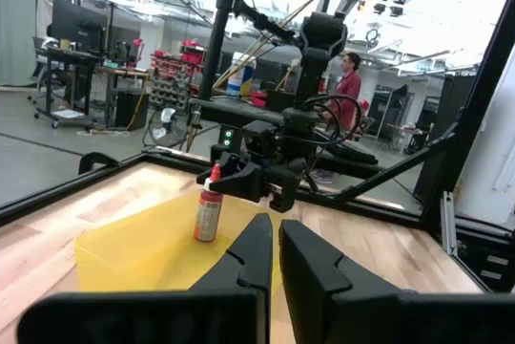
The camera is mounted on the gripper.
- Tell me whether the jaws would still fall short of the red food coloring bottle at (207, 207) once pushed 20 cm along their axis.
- yes
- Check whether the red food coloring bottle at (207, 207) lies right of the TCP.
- no
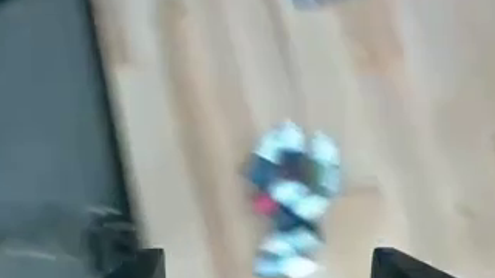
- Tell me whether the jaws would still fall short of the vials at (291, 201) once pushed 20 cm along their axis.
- yes
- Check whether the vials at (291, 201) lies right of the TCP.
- yes
